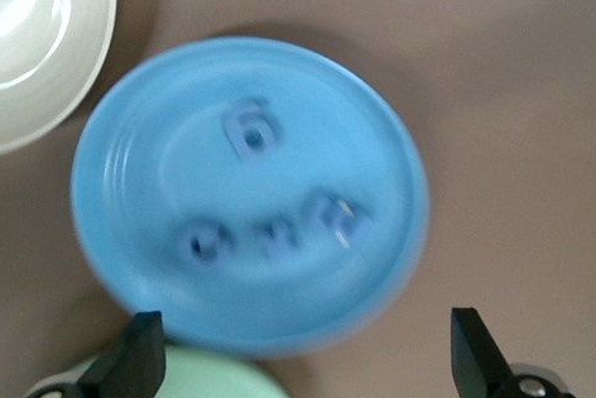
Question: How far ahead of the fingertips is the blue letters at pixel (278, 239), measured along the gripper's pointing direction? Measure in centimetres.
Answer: 14.0 centimetres

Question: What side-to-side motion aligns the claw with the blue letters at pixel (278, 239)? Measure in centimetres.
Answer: left: 2.6 centimetres

